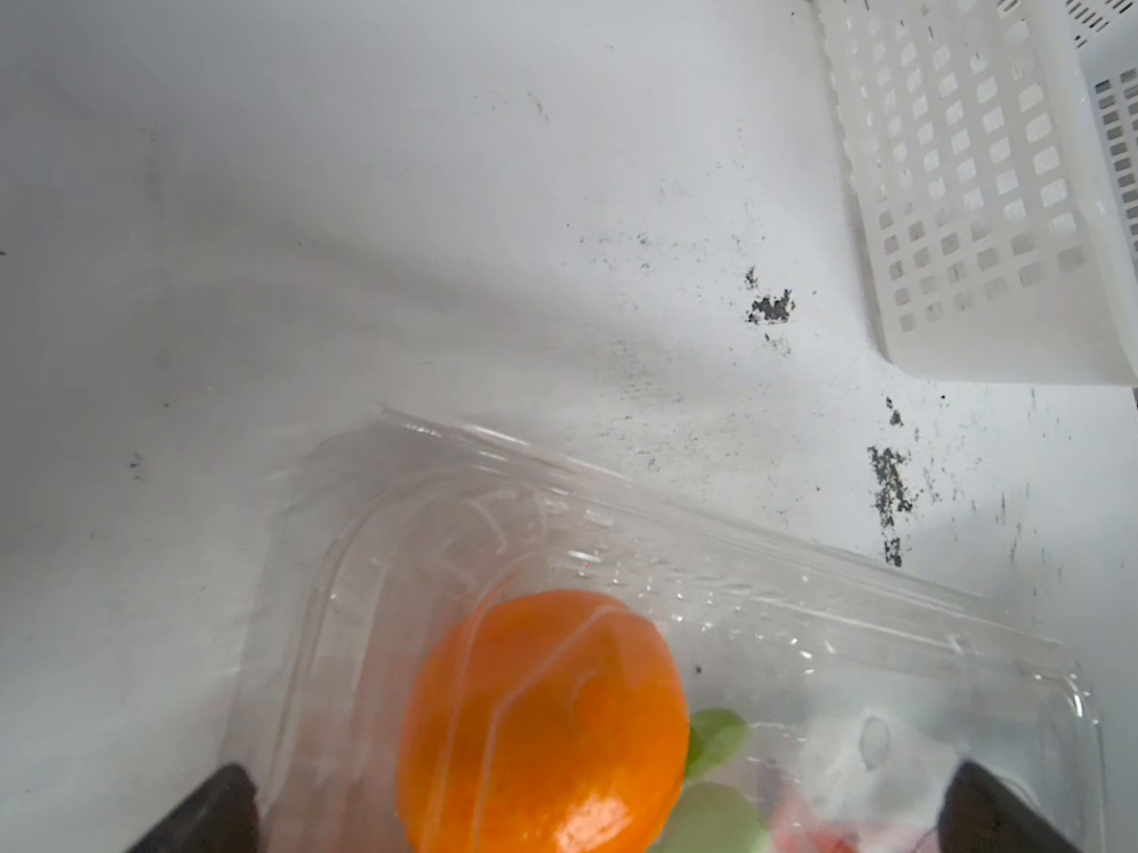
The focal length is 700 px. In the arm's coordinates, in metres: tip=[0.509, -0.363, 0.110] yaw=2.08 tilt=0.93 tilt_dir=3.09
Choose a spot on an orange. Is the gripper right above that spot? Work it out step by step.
Orange: at (567, 802)
Where the gripper would land: (372, 717)
Offset right in the image ≈ 0.019 m
Offset up in the image ≈ -0.009 m
Image right, in the arm's axes = (cos(yaw), sin(yaw)) = (cos(2.08), sin(2.08)) = (-0.487, 0.873)
Image up, in the arm's axes = (-sin(yaw), cos(yaw)) = (-0.873, -0.487)
Move = offset right * image right + offset up * image up = 0.019 * (-0.487, 0.873) + (-0.009) * (-0.873, -0.487) = (-0.001, 0.021) m
New position = tip + move = (0.509, -0.363) + (-0.001, 0.021) = (0.508, -0.342) m
Length of the move = sqrt((-0.001)^2 + 0.021^2) = 0.021 m
Lined up (within 0.02 m)? 0.021 >= 0.02, so no
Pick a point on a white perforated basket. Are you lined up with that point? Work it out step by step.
White perforated basket: at (1104, 218)
Where the gripper would land: (372, 717)
Offset right in the image ≈ 0.165 m
Offset up in the image ≈ 0.125 m
Image right, in the arm's axes = (cos(yaw), sin(yaw)) = (cos(2.08), sin(2.08)) = (-0.487, 0.873)
Image up, in the arm's axes = (-sin(yaw), cos(yaw)) = (-0.873, -0.487)
Move = offset right * image right + offset up * image up = 0.165 * (-0.487, 0.873) + 0.125 * (-0.873, -0.487) = (-0.189, 0.083) m
New position = tip + move = (0.509, -0.363) + (-0.189, 0.083) = (0.320, -0.280) m
Length of the move = sqrt((-0.189)^2 + 0.083^2) = 0.206 m
Lined up (within 0.02 m)? 0.206 >= 0.02, so no
